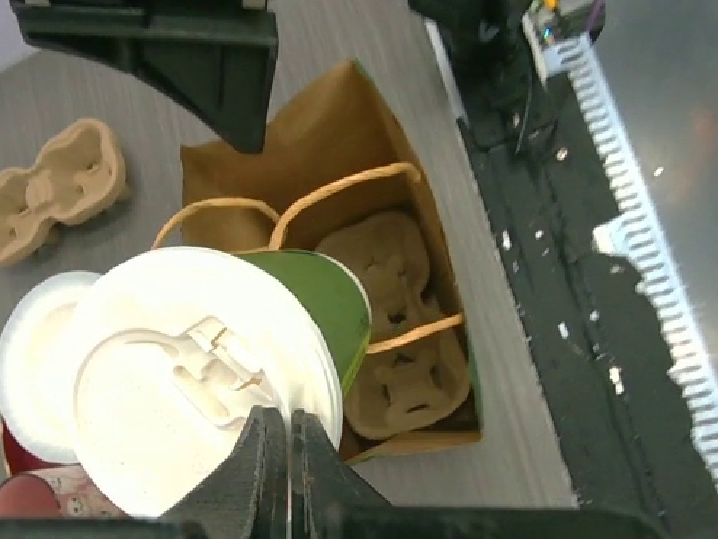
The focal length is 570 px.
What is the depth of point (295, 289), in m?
0.172
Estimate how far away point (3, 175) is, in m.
0.662
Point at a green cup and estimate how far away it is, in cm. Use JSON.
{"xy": [324, 286], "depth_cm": 20.2}
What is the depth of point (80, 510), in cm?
52.9
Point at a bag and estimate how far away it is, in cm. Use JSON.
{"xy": [337, 151], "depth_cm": 35.6}
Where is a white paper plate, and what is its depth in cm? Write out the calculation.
Position in the image: (31, 384)
Endpoints: (30, 452), (52, 276)
Apparent size = √((52 - 30)² + (452 - 276)²) = 177 px
True size ≈ 19.6 cm
Depth = focal length · true size / apparent size = 570 · 19.6 / 177 = 63.1 cm
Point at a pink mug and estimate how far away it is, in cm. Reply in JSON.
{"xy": [57, 493], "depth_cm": 51.2}
